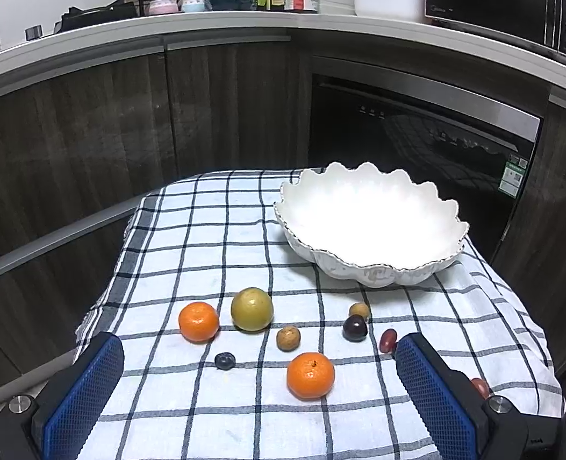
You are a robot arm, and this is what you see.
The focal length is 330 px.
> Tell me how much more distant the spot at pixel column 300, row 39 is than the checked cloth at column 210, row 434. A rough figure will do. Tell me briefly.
54 cm behind.
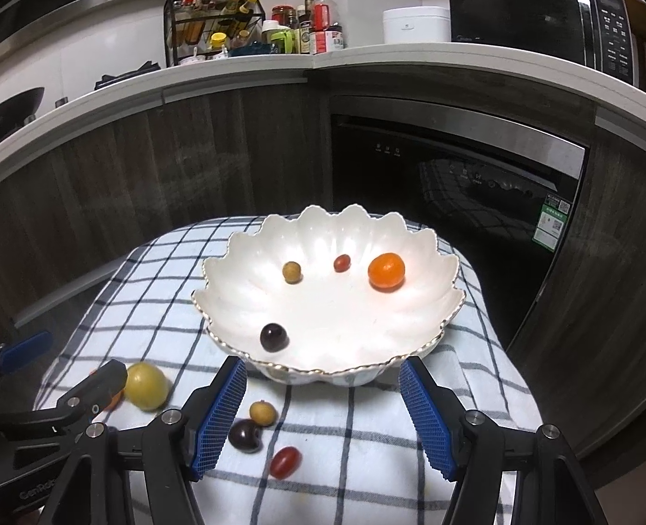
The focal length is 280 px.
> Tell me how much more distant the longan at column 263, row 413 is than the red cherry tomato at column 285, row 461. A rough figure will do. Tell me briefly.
3 cm behind.
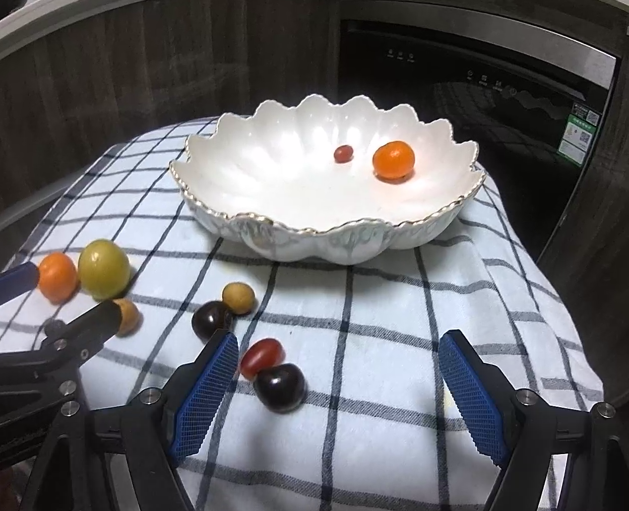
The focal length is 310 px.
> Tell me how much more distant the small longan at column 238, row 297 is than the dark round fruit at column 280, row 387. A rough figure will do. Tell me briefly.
5 cm behind.
